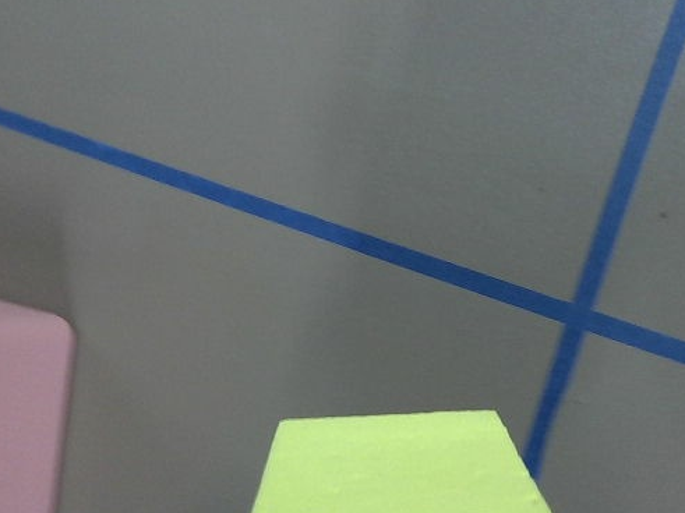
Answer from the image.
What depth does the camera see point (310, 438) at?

133 millimeters

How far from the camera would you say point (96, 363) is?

392 millimeters

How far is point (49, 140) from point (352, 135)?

196 millimeters

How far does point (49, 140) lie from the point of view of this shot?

403 millimeters

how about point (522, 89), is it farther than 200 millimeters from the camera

yes

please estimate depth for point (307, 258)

356 millimeters

